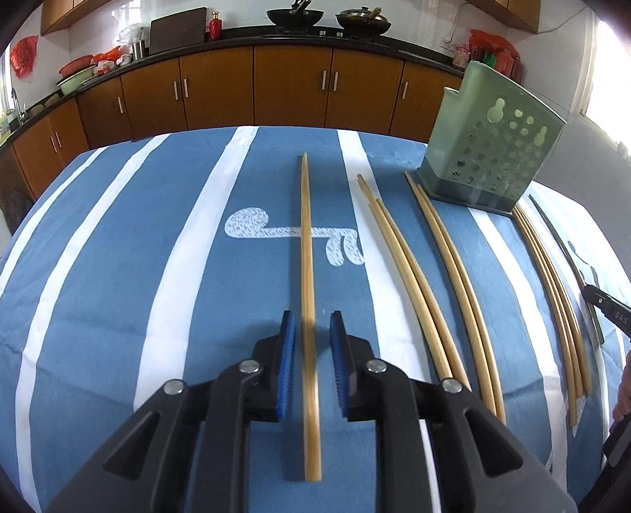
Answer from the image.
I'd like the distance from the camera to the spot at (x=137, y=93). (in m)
The camera is 0.841 meters from the spot at (x=137, y=93).
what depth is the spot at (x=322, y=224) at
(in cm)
I'd say 18.0 centimeters.
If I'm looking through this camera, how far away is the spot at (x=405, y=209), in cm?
I'd estimate 20.4 centimeters.
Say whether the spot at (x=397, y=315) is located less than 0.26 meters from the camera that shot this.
Yes.
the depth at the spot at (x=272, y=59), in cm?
It's roughly 88.6 centimeters from the lens.
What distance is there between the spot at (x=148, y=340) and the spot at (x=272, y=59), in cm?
Roughly 124.9 centimeters in a straight line.
